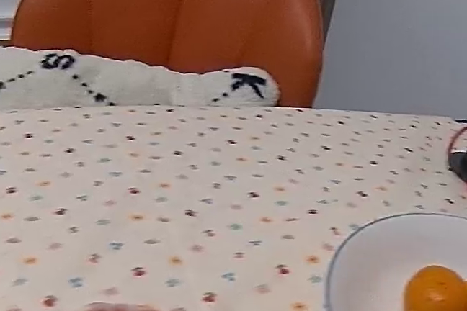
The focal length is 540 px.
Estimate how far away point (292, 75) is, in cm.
72.0
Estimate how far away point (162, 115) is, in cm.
48.3
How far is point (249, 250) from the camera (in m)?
0.337
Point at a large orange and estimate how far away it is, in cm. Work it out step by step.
Pixel: (434, 291)
Edges: (403, 300), (466, 300)
Size in the image = 466 - 403 = 63 px
Actual size ≈ 3.5 cm
Depth = focal length * actual size / size in the image = 540 * 3.5 / 63 = 30.0 cm
